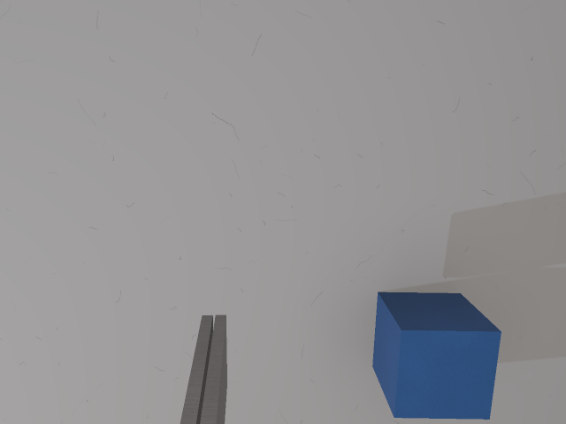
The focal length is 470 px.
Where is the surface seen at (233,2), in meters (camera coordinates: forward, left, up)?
(0.168, 0.018, 0.076)

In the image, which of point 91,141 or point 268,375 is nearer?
point 91,141

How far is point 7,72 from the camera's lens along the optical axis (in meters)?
0.169

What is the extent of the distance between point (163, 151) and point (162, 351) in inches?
3.34

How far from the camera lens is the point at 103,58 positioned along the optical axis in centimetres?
17.0

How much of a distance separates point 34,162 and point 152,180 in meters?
0.046

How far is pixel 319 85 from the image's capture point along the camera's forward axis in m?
0.175

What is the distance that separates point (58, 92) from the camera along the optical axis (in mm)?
172

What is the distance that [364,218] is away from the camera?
18.7 cm

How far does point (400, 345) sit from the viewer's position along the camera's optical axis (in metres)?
0.162

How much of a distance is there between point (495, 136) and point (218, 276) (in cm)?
12.1

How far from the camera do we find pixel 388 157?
0.182m

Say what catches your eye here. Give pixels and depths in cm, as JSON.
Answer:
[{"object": "block", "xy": [435, 356], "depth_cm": 16.4}]

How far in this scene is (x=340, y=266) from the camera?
0.191m

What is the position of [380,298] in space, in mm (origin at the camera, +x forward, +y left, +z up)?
(189, -39, -35)

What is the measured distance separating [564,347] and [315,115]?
0.472 ft
